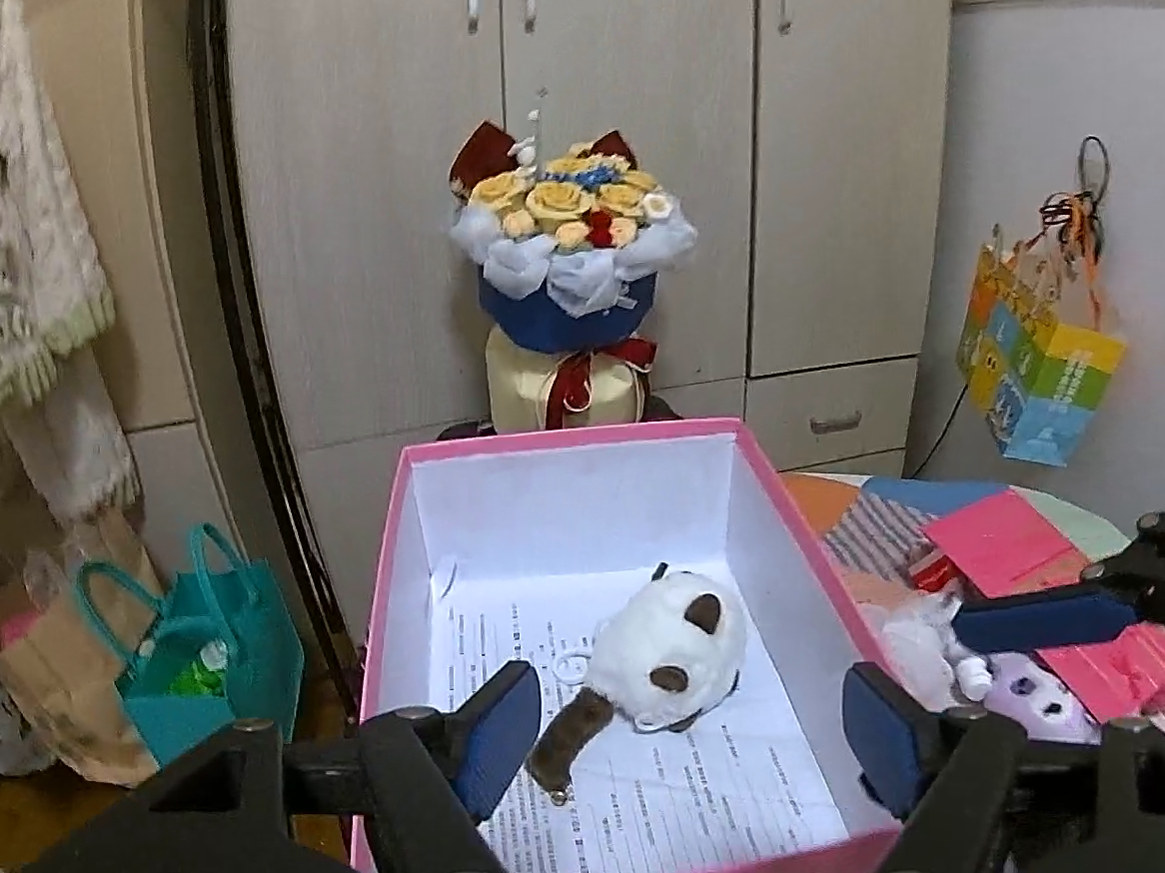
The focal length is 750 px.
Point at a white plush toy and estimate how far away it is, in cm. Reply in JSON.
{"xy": [669, 650], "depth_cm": 35.3}
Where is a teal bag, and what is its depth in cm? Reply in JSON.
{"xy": [207, 655], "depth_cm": 84.9}
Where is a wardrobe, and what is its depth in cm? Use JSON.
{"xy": [634, 87], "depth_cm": 87.6}
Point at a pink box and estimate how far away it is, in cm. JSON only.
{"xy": [575, 442], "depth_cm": 43.4}
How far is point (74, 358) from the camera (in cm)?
79.1
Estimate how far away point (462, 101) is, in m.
0.810
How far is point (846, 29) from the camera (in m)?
0.916
